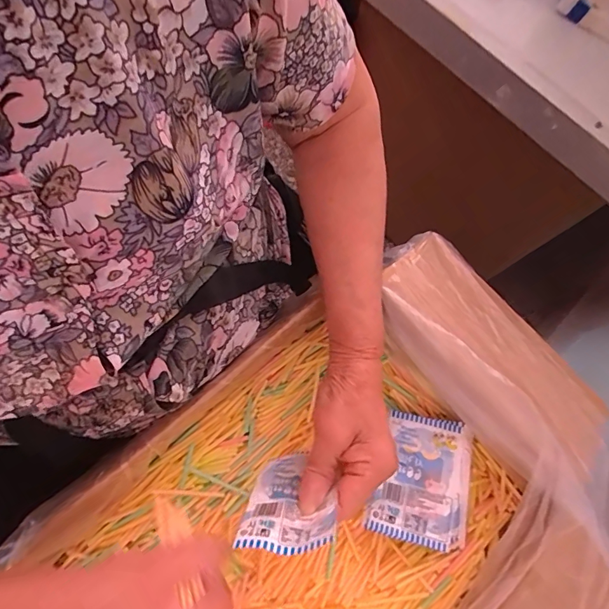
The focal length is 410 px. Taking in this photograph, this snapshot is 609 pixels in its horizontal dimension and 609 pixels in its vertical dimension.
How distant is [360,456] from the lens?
0.930 feet

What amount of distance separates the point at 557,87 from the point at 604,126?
67 mm

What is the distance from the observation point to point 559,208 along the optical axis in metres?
0.55

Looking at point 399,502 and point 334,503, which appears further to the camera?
point 399,502

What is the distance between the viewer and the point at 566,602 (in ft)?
1.01

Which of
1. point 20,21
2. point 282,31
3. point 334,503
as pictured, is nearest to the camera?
point 20,21

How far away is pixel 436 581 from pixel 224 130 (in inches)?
15.80

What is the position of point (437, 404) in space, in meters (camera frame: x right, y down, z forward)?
(0.129, 0.097, 0.400)

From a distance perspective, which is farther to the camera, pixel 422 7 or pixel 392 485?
pixel 422 7

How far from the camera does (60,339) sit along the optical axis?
0.768ft

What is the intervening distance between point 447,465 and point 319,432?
146 mm

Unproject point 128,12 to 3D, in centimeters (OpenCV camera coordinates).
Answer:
(-7.4, -12.4, 17.4)

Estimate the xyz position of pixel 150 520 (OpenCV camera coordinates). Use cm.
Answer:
(-13.2, 18.6, 35.4)

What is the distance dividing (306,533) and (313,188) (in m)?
0.25

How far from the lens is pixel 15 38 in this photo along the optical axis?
5.72 inches

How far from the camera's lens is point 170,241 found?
0.23 meters

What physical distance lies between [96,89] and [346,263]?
198 mm

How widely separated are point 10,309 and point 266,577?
29.8 centimetres

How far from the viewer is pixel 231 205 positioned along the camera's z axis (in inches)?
10.57

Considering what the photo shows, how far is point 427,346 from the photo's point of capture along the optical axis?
35.5cm

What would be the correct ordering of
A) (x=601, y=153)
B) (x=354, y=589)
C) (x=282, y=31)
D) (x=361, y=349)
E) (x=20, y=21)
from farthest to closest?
(x=601, y=153), (x=354, y=589), (x=361, y=349), (x=282, y=31), (x=20, y=21)

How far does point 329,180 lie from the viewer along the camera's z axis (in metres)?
0.32
